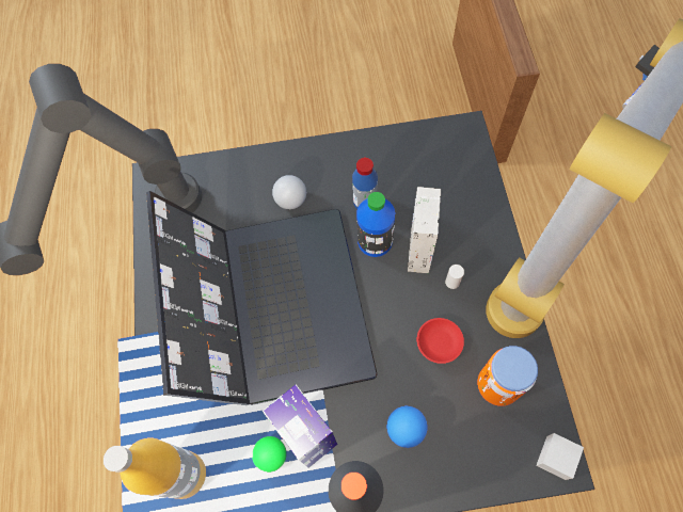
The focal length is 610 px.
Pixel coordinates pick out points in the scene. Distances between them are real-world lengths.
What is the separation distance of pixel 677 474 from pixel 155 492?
1376 mm

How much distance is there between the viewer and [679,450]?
1.610m

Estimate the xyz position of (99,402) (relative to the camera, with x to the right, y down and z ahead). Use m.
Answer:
(-0.684, 0.415, 1.724)

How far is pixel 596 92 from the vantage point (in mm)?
2075

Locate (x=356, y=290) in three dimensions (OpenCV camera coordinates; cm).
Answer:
(2.9, 6.4, 113.0)

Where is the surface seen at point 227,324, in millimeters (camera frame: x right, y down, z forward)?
(-201, 122, 1080)

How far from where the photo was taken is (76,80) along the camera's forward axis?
89.3 centimetres

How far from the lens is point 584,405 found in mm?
1665

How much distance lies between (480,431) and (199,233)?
23.75 inches

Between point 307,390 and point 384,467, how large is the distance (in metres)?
0.182

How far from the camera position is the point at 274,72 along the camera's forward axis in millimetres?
2166

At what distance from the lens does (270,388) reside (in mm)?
1065

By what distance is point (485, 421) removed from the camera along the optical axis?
104.0 centimetres

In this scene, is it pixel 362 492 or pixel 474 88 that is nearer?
pixel 362 492

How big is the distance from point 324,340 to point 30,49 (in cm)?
185.6

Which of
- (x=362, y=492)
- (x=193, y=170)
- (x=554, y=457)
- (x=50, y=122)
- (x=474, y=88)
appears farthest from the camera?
(x=474, y=88)

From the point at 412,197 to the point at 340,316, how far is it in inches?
11.33

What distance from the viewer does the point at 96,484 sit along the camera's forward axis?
1.636 m

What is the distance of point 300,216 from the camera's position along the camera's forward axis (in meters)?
1.198

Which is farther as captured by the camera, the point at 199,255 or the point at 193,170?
the point at 193,170

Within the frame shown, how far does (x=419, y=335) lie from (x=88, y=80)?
1702 mm

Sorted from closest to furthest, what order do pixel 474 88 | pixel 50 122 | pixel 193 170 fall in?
pixel 50 122 < pixel 193 170 < pixel 474 88

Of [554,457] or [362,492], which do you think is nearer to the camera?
[362,492]
